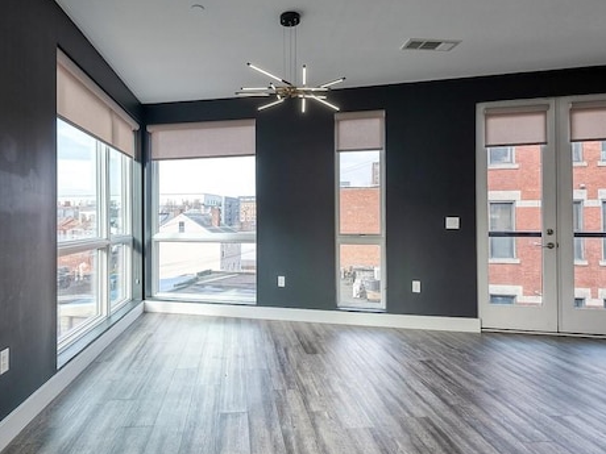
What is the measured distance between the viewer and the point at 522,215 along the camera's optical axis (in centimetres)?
419

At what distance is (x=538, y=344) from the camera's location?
388cm

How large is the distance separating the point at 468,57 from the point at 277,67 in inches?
73.2

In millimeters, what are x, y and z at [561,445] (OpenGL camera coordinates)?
(1397, -1193, -2183)

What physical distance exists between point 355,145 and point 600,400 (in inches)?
121

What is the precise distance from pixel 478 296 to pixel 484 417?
2.05 metres

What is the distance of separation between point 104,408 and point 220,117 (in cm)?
339

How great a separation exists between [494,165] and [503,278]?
4.14 feet

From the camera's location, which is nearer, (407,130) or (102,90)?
(102,90)

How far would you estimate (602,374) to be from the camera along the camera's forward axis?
10.4 ft

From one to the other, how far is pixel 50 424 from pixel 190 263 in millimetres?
2738

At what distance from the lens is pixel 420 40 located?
10.4 ft

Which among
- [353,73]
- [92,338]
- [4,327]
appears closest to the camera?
[4,327]

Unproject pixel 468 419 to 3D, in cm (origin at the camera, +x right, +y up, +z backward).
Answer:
(100, -118, -239)

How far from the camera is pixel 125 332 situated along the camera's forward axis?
3.69 meters

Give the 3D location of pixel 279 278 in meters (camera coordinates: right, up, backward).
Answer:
(-0.31, -0.63, -4.42)

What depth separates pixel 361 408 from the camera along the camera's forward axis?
7.98 ft

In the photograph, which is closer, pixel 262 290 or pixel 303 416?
pixel 303 416

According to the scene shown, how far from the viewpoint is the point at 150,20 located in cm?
254

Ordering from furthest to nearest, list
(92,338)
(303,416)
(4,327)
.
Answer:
(92,338) > (303,416) > (4,327)

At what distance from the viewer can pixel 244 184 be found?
14.9 feet

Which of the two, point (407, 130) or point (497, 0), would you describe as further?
point (407, 130)

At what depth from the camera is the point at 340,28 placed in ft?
9.40
